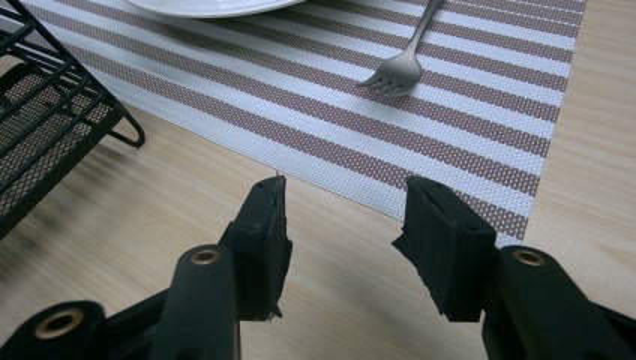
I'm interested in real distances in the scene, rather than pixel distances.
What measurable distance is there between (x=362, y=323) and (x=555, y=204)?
9.9 centimetres

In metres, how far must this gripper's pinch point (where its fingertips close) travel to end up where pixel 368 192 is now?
0.044

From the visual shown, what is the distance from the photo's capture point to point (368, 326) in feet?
0.413

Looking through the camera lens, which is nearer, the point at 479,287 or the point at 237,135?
the point at 479,287

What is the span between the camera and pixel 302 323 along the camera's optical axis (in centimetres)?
12.9

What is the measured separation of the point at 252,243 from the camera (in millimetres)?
70

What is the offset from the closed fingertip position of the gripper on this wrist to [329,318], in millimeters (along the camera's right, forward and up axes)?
(-4, 16, -48)

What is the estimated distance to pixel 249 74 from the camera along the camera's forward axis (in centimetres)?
20.1

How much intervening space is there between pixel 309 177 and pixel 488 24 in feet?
0.496

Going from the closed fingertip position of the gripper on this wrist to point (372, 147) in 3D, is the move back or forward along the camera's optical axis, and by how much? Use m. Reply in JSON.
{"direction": "forward", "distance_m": 0.053}

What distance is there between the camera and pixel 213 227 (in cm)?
15.3

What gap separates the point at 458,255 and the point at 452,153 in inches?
3.89

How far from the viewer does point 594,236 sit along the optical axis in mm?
133

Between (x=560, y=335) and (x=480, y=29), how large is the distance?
0.661 feet

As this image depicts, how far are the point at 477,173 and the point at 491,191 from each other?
0.41 inches

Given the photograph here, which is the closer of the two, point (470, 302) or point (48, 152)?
point (470, 302)

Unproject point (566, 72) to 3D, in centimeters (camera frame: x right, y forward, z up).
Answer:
(13.6, 17.6, 5.8)

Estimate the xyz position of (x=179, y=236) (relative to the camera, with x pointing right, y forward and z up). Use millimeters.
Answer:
(-65, 153, -27)

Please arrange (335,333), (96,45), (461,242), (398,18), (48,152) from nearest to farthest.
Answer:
(461,242), (335,333), (48,152), (398,18), (96,45)

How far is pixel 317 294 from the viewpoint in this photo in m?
0.133

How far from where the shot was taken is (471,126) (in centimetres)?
16.5

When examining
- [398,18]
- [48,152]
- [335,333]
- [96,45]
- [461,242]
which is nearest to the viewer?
[461,242]

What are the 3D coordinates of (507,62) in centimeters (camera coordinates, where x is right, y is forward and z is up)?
(10.8, 18.4, 6.7)

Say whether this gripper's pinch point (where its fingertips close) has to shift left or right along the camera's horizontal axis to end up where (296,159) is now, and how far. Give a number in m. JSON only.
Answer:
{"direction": "left", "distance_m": 0.020}

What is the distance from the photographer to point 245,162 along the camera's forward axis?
0.556ft

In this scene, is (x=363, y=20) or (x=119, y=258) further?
(x=363, y=20)

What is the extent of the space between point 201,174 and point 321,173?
2.46 inches
